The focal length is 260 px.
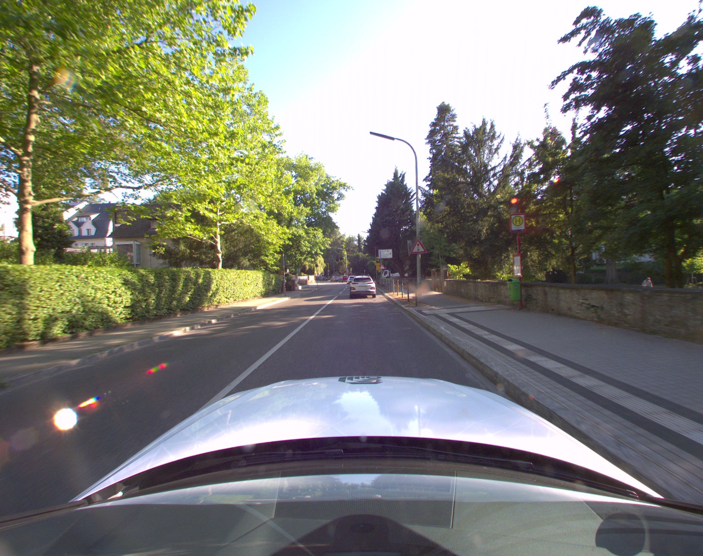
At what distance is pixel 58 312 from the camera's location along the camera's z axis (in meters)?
6.55

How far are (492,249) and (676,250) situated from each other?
215 inches

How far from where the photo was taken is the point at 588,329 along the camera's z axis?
5.44m

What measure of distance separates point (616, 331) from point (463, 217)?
10223 millimetres

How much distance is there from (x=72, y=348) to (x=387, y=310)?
31.0 feet

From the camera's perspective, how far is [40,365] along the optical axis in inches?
192

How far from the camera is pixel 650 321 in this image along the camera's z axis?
4909 mm

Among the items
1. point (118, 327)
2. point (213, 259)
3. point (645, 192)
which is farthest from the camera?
point (213, 259)

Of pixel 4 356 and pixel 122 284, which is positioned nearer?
pixel 4 356

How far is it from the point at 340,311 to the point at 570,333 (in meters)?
7.70

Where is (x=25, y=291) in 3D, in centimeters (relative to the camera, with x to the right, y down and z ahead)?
(-744, 35, 592)

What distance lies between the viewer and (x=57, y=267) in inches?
267

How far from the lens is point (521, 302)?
28.7ft

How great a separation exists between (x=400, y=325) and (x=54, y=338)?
29.3ft

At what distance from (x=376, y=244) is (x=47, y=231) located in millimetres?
33635

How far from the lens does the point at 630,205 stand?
25.3 feet

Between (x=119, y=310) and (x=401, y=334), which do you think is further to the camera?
(x=119, y=310)

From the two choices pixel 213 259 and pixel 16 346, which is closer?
pixel 16 346

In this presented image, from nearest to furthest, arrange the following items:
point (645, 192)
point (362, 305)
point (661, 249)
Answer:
1. point (645, 192)
2. point (661, 249)
3. point (362, 305)

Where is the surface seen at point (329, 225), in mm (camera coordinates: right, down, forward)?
(-3806, -7078, 36829)

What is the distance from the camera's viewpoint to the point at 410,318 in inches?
362

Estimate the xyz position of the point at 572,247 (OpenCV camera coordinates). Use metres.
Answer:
(9.22, -1.22, 11.23)

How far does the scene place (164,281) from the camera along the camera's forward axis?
1016 cm
